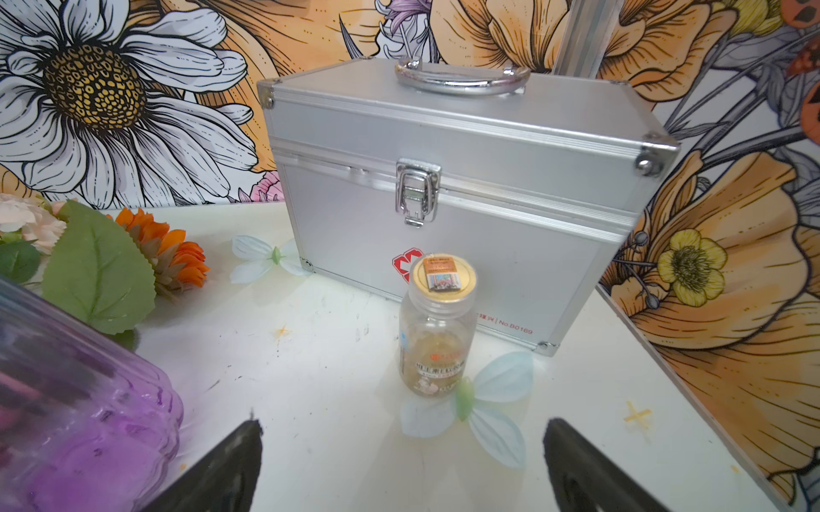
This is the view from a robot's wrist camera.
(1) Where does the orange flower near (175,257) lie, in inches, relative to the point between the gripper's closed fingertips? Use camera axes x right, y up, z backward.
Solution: [-7.8, 2.3, -6.1]
